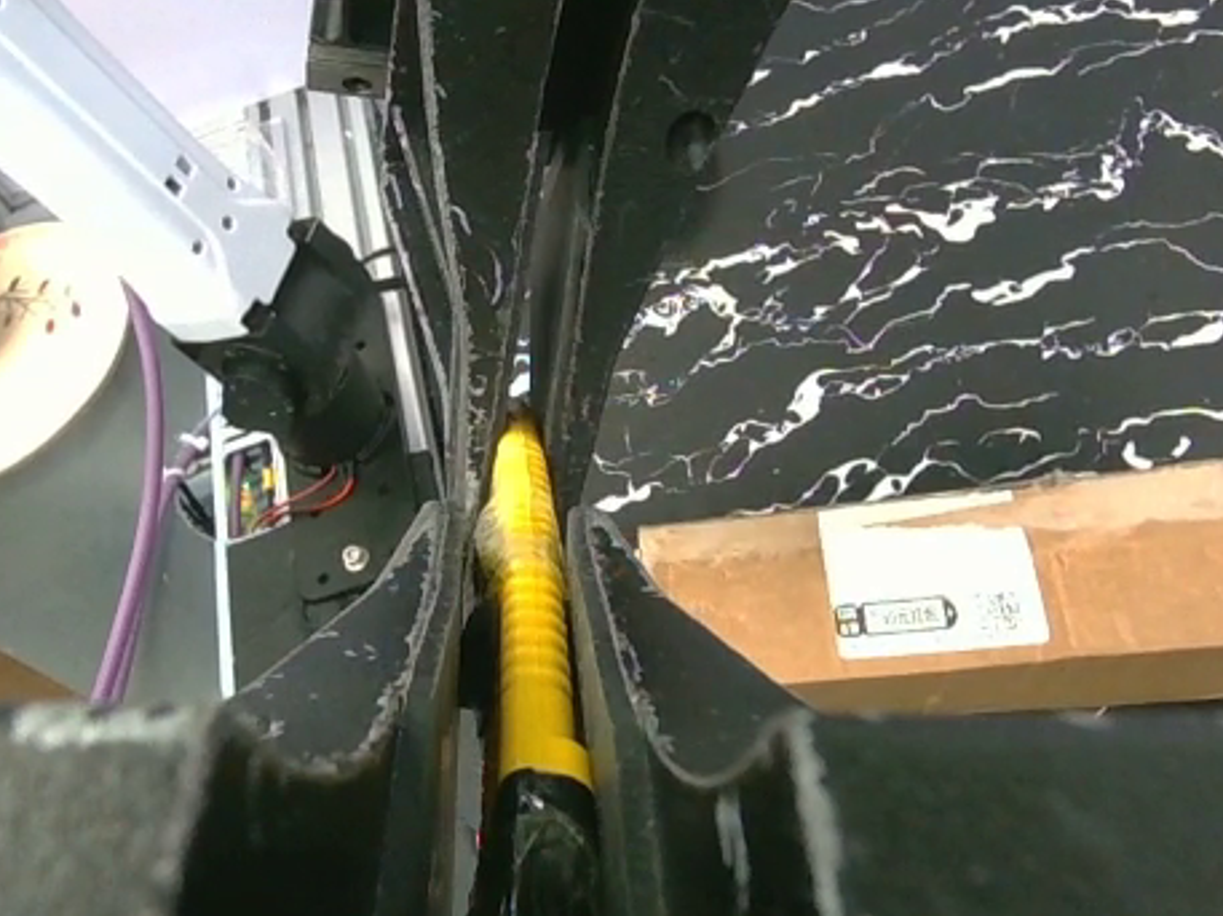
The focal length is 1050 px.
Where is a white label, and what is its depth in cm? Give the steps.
Location: (943, 590)
Endpoints: (828, 586), (1033, 566)
Size in the image = √((1033 - 828)² + (586 - 566)²) = 206 px
True size ≈ 7.6 cm
Depth = focal length × true size / size in the image = 1050 × 7.6 / 206 = 38.7 cm
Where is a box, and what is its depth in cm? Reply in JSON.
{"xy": [1093, 590], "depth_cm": 38.5}
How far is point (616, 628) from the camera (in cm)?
9.6
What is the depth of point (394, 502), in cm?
56.1
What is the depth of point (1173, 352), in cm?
50.4
